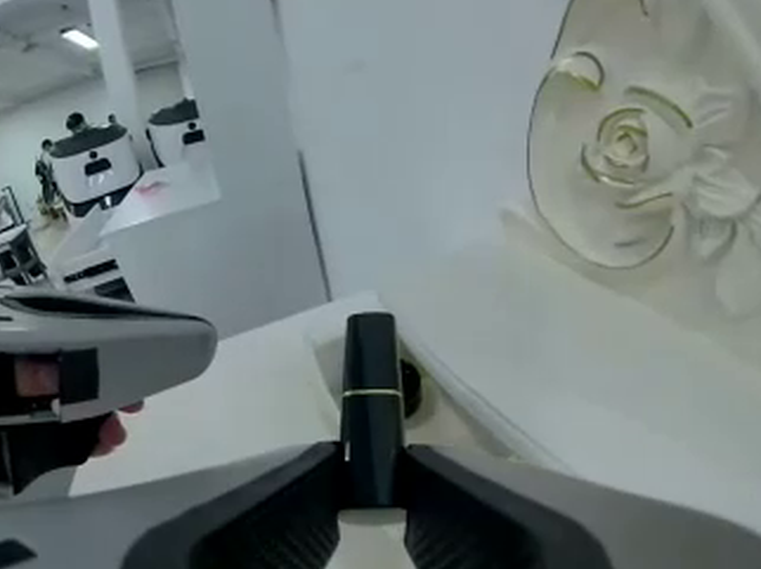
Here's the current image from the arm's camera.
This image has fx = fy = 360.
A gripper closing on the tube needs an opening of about 2.1 cm.
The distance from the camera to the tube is 11.7 cm.
